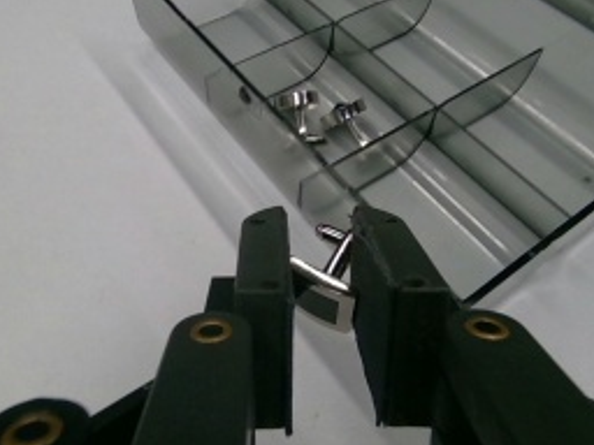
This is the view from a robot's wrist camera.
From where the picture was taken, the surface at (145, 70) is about twenty-two centimetres away.
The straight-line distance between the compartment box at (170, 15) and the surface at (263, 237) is twelve centimetres.
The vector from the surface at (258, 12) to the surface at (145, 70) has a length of six centimetres.
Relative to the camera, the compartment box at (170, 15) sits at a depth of eighteen centimetres.
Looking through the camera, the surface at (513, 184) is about nineteen centimetres away.
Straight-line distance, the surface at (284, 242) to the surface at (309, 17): sixteen centimetres.
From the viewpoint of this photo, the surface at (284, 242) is nine centimetres away.
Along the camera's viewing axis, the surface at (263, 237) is nine centimetres out.
